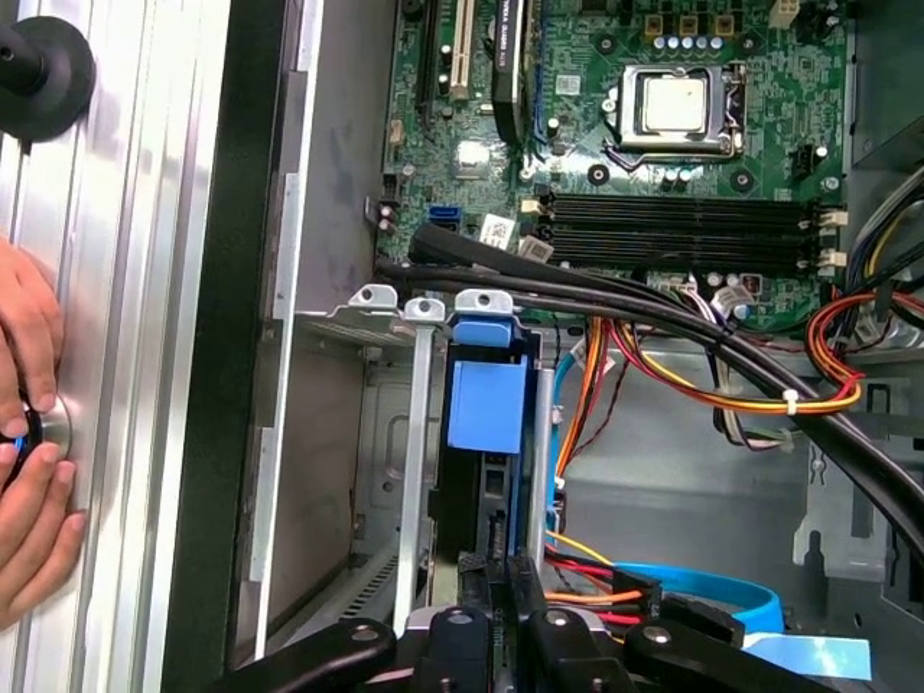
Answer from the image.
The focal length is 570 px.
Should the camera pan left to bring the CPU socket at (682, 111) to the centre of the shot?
no
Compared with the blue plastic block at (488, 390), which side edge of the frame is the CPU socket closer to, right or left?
right
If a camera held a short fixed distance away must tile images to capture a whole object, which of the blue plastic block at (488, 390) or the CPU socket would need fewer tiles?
the blue plastic block
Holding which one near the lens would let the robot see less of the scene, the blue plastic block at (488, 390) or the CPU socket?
the CPU socket
